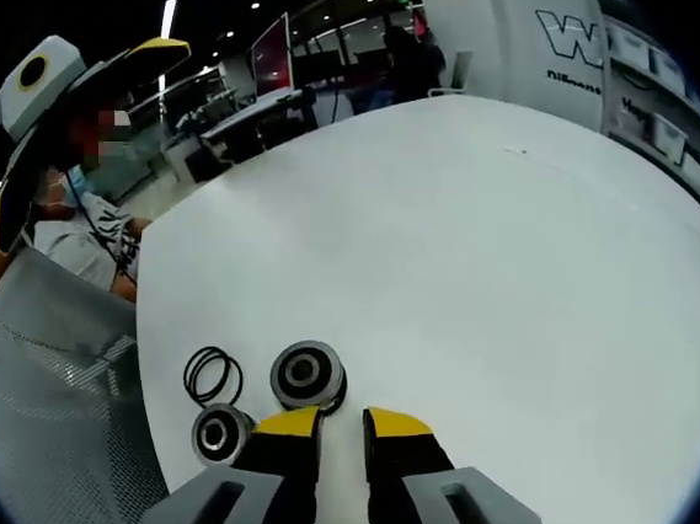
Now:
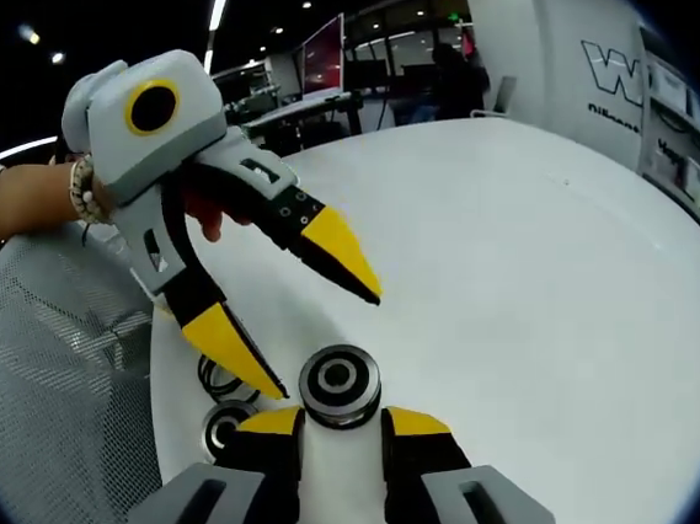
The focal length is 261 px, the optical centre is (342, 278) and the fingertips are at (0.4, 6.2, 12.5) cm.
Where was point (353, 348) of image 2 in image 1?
[315, 343]
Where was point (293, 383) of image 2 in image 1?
[266, 380]
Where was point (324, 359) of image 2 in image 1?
[290, 356]
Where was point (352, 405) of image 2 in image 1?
[318, 396]
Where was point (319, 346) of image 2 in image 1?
[287, 344]
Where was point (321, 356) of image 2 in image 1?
[288, 353]
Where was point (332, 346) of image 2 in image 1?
[298, 343]
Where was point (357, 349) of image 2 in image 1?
[321, 344]
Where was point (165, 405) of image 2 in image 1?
[159, 417]
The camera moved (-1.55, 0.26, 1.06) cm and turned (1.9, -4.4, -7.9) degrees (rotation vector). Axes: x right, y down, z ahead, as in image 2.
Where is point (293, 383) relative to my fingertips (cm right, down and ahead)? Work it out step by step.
Match in image 1: (266, 380)
Lens distortion: too large to triangulate
Estimated depth ≈ 14.4 cm
Right of the camera ≈ -2.9 cm
Down from the camera ≈ 6.2 cm
Offset = (right, down, depth) - fingertips = (-2.9, 6.2, 14.4) - (0.4, 6.2, 12.5) = (-3.3, 0.0, 1.9) cm
Between the fingers? no
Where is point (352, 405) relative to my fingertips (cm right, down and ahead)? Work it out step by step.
Match in image 1: (318, 396)
Lens distortion: too large to triangulate
Estimated depth ≈ 11.1 cm
Right of the camera ≈ 0.5 cm
Down from the camera ≈ 5.9 cm
Offset = (right, down, depth) - fingertips = (0.5, 5.9, 11.1) - (0.4, 6.2, 12.5) = (0.1, -0.3, -1.4) cm
Between the fingers? yes
